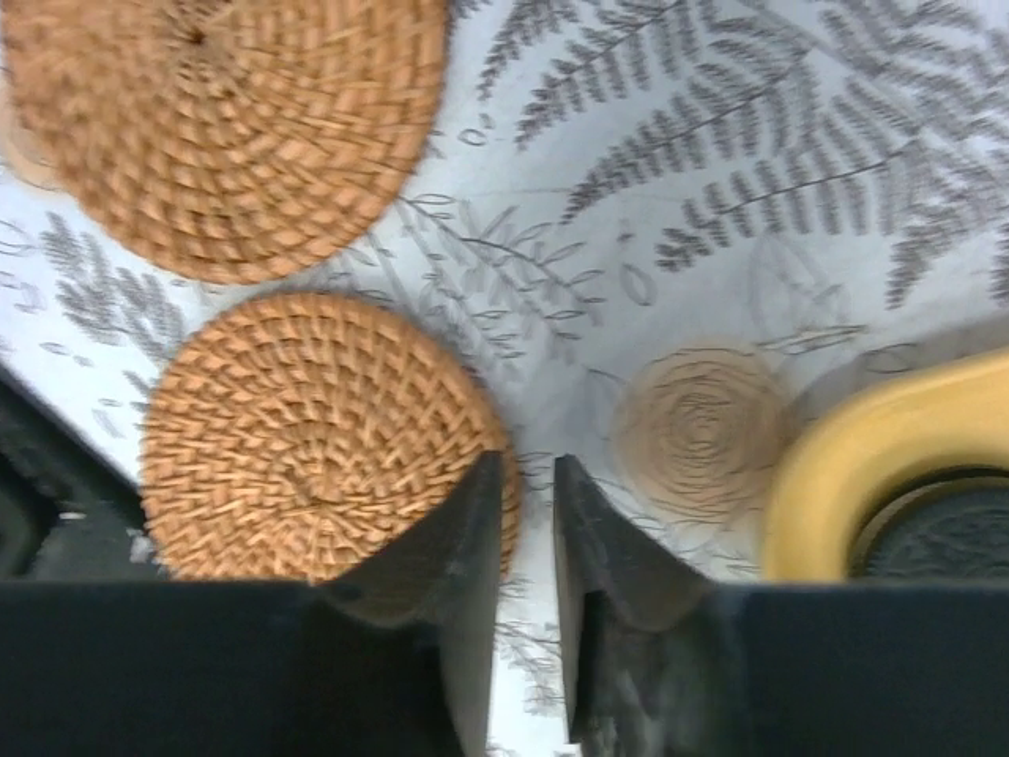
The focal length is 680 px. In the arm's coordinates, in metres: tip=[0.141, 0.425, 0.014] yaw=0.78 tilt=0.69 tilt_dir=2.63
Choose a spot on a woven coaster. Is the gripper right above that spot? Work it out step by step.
Woven coaster: pixel (322, 425)
Spot straight below the gripper: (535, 460)
Error right in the picture ≈ -0.049 m
Error up in the picture ≈ 0.008 m
Picture right, in the arm's axes = (cos(yaw), sin(yaw)) = (cos(0.78), sin(0.78)) = (0.711, 0.703)
Picture up, in the arm's axes = (-sin(yaw), cos(yaw)) = (-0.703, 0.711)
Move = error right × picture right + error up × picture up = -0.049 × (0.711, 0.703) + 0.008 × (-0.703, 0.711) = (-0.040, -0.029) m
Target = tip + move = (0.141, 0.425) + (-0.040, -0.029) = (0.101, 0.396) m
Distance to move = √((-0.040)² + (-0.029)²) = 0.049 m
Lined up (within 0.02 m)? 0.049 ≥ 0.02, so no
